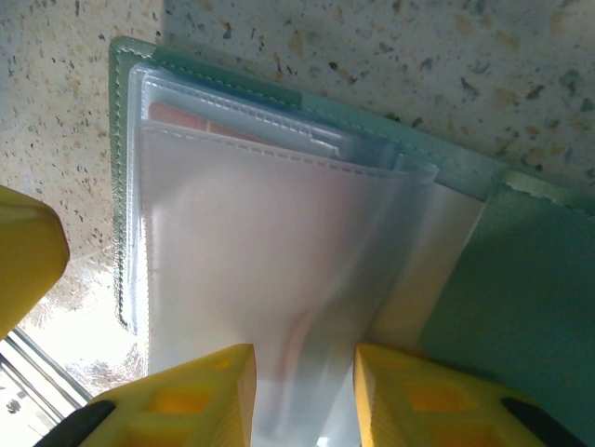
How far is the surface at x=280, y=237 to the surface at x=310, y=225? 0.009 meters
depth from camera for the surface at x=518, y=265 0.069 meters
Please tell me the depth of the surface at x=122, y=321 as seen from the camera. 0.156 meters
